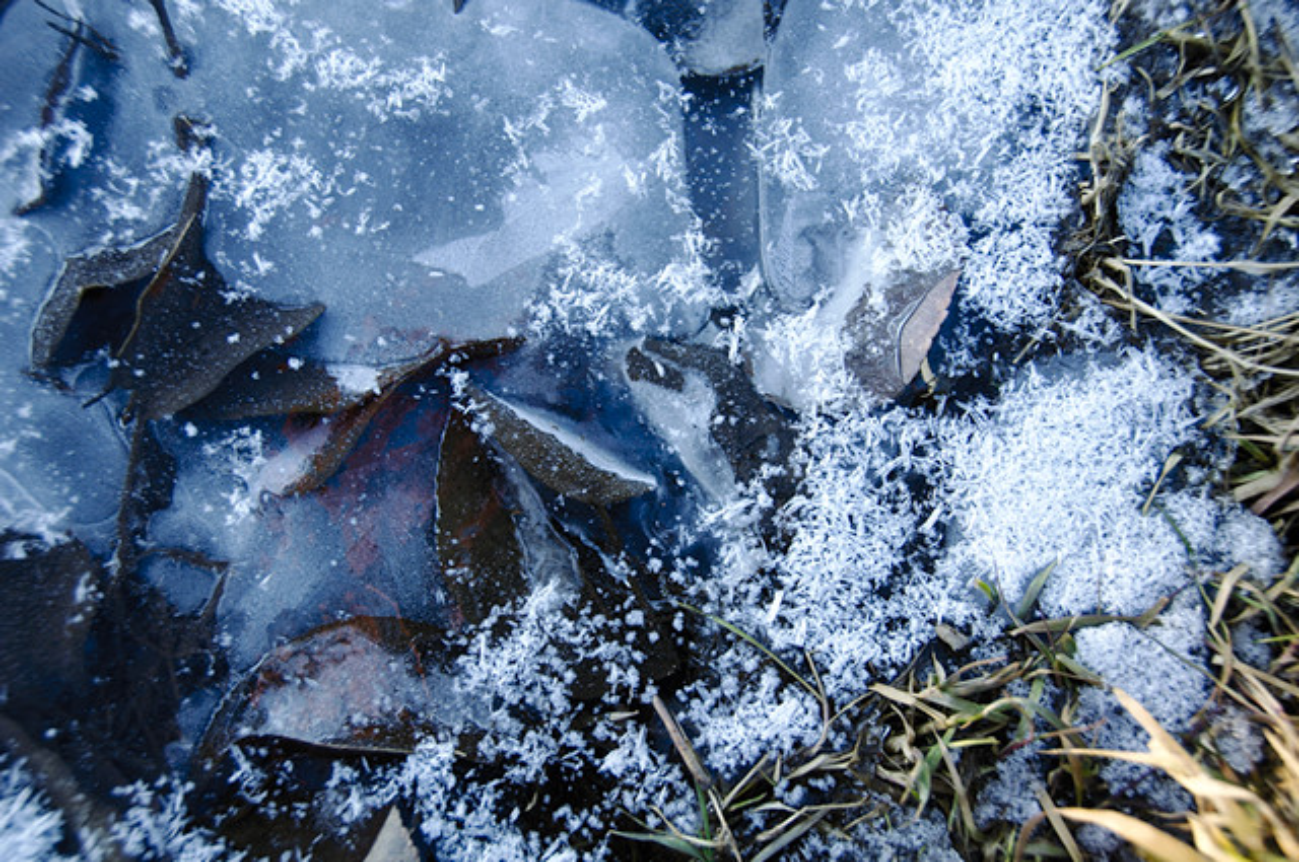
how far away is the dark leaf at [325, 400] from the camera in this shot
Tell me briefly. From the lens, the dark leaf at [325, 400] is about 7 inches away.
